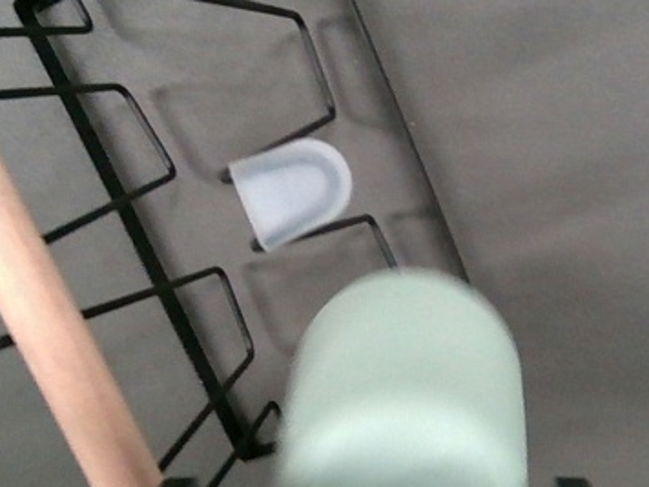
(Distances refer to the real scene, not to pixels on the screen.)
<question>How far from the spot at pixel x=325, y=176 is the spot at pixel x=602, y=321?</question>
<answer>Approx. 19.9 centimeters</answer>
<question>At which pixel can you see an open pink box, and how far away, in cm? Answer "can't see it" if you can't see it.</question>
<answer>can't see it</answer>
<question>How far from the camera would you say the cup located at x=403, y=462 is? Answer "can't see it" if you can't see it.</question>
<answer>Approx. 15.3 centimeters</answer>
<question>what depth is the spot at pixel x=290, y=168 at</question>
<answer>Approx. 15.5 centimeters</answer>
